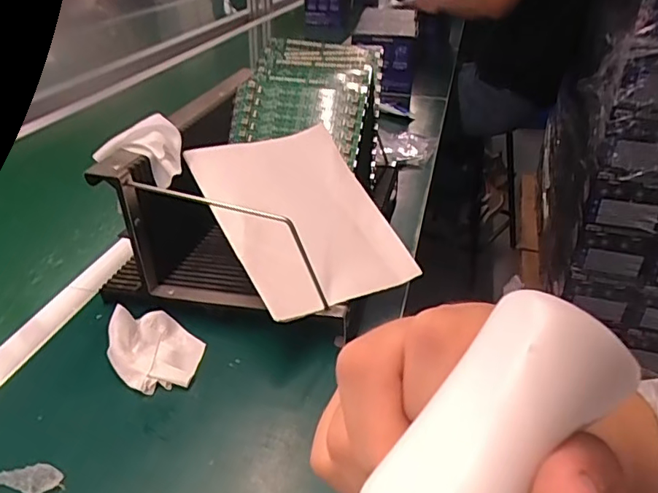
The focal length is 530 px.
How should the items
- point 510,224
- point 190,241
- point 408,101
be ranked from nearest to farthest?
point 190,241
point 408,101
point 510,224

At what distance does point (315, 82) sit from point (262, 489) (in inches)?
20.37

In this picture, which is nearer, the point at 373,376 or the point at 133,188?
the point at 373,376

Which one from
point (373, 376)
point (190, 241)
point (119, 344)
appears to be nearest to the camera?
point (373, 376)

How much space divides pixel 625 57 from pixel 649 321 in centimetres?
61.5

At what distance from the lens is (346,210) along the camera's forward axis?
0.622 meters

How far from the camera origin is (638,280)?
1235 millimetres

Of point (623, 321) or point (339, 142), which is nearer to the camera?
point (339, 142)

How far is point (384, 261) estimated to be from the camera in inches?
23.51

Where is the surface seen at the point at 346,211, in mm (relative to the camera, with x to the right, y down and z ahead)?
(20, -41, 621)

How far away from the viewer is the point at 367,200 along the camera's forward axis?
2.060ft

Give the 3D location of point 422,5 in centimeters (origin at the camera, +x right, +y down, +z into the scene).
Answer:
(29.0, -74.5, 164.3)

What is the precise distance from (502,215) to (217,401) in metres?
1.582

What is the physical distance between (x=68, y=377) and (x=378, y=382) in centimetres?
45.7

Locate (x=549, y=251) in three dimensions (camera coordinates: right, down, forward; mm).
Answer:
(635, 16, 1530)

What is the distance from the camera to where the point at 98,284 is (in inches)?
24.54

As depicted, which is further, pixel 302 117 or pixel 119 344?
pixel 302 117

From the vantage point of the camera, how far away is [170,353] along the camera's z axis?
524mm

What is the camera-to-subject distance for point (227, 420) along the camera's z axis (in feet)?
1.539

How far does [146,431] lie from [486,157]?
165.8cm

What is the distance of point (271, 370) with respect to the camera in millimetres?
525

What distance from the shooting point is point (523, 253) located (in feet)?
5.883

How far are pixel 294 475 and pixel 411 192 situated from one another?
0.534 m
